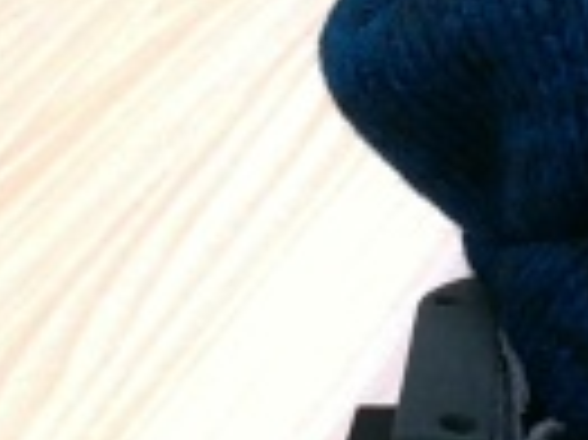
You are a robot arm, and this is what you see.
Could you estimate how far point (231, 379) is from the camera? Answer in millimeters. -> 235 mm
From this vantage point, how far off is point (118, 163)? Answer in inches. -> 11.8 in
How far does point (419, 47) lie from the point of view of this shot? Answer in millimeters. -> 86 mm
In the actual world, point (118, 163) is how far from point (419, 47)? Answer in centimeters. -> 22.1 cm
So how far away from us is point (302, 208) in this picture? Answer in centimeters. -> 26.2 cm
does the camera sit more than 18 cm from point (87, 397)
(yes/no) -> yes
